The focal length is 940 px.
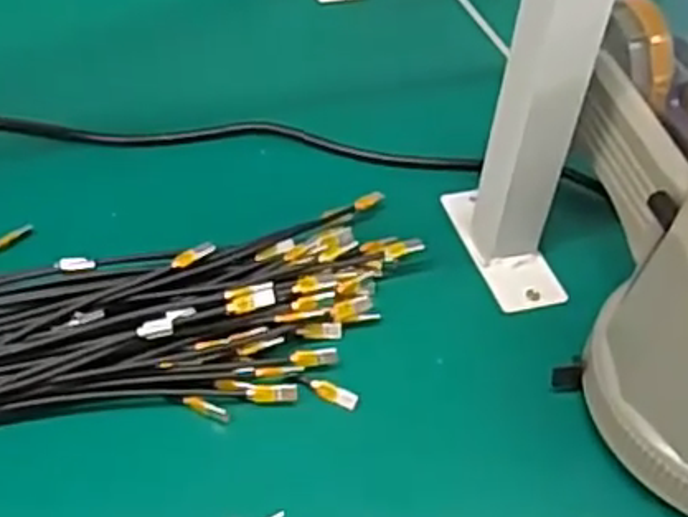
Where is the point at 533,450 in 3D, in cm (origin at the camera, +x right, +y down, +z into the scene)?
(9.1, 9.2, 44.7)

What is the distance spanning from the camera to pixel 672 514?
0.421 m

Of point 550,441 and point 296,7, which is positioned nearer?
point 550,441

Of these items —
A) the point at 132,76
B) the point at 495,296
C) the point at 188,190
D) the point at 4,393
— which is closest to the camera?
the point at 4,393

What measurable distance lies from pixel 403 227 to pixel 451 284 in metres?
0.050

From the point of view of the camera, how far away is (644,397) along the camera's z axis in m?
0.425

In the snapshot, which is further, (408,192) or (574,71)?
(408,192)

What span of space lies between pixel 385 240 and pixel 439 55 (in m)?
0.262

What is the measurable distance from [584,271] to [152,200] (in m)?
0.259

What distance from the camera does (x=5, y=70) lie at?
66.9cm

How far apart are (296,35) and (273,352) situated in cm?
35.1

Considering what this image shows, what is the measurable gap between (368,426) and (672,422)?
0.139m

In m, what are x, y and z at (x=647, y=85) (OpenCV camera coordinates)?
(0.160, -0.090, 0.512)

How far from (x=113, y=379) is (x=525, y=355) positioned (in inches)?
8.34

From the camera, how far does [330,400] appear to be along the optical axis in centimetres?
46.0

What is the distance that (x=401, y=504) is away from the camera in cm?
42.7

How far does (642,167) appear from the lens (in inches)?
18.58

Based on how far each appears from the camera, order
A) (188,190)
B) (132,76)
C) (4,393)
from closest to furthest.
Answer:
(4,393)
(188,190)
(132,76)

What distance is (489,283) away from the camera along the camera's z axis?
532 mm

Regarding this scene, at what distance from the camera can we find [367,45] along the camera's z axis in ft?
2.433

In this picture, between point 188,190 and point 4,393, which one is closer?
point 4,393

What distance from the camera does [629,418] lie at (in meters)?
0.429

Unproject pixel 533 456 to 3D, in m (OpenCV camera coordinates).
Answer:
(0.090, 0.095, 0.444)
